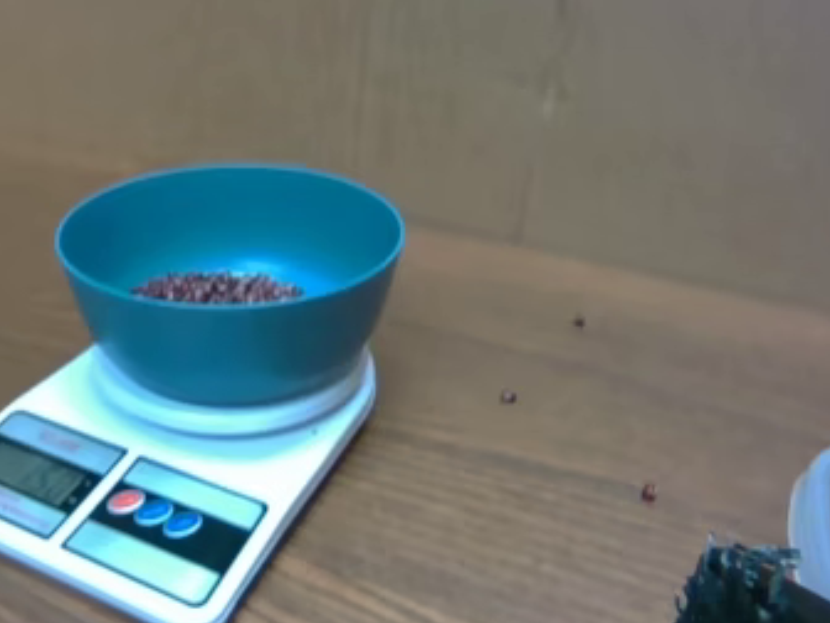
<question>Now find how far the scale @ column 139, row 493 is from the bowl @ column 287, row 223.
[A] 9 centimeters
[B] 19 centimeters
[C] 2 centimeters
[D] 5 centimeters</question>
<answer>B</answer>
<question>Would you mind estimating how wide the bowl @ column 287, row 223 is?
[A] 8 centimeters
[B] 14 centimeters
[C] 25 centimeters</question>
<answer>B</answer>
<question>What's the distance from my viewpoint to the bowl @ column 287, row 223?
[A] 47 centimeters
[B] 66 centimeters</question>
<answer>A</answer>
